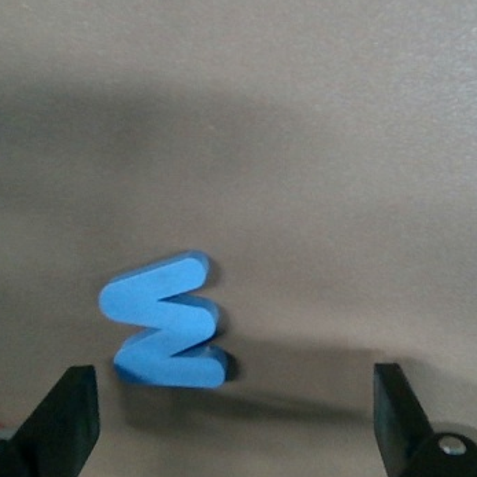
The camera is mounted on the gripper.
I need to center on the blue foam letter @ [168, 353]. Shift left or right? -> left
